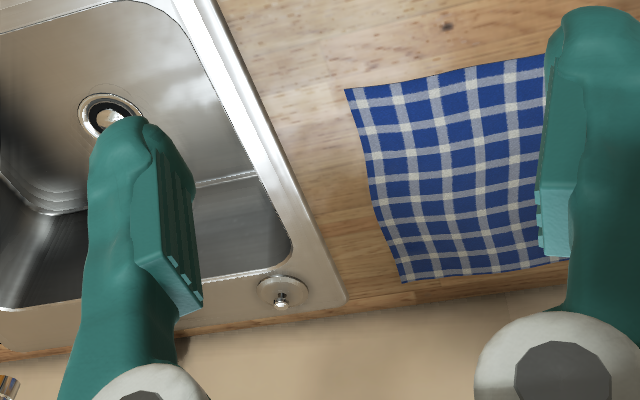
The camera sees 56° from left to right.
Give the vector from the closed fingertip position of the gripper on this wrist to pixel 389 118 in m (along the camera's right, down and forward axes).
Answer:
(0.061, -0.061, 0.465)

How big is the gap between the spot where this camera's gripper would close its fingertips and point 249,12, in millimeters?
423

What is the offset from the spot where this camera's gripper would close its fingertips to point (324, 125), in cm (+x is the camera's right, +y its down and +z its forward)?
(-0.2, -5.5, 47.6)

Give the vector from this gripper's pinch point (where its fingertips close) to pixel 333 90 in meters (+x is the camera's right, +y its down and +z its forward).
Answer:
(0.006, -0.084, 0.446)

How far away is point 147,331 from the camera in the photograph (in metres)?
0.09

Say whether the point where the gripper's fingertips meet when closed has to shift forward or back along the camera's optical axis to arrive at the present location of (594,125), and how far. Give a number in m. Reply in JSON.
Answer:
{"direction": "back", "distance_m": 0.034}

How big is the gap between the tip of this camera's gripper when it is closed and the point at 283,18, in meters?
0.42

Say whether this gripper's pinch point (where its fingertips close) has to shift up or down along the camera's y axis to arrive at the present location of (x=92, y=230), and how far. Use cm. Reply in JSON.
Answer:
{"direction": "down", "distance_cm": 2.4}

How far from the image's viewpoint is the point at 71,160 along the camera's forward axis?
87.6cm

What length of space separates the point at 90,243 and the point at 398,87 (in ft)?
1.58

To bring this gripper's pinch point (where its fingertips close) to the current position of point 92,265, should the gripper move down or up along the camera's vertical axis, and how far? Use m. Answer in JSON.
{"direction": "down", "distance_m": 0.029}

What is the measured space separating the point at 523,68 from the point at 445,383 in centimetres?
37.7

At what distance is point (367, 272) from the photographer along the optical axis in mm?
759

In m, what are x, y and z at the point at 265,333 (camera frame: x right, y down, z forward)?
(-0.076, 0.185, 0.843)

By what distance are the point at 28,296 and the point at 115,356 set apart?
0.87 metres

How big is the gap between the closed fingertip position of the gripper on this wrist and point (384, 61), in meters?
0.44

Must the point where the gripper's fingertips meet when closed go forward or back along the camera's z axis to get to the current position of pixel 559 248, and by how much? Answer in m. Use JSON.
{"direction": "back", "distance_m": 0.031}

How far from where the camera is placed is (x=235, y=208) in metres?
0.85

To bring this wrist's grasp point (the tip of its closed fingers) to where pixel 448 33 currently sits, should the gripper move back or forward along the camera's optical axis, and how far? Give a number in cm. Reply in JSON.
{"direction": "forward", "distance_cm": 40.0}

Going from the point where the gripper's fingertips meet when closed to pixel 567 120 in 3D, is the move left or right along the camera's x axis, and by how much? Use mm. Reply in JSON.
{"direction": "right", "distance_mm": 30}
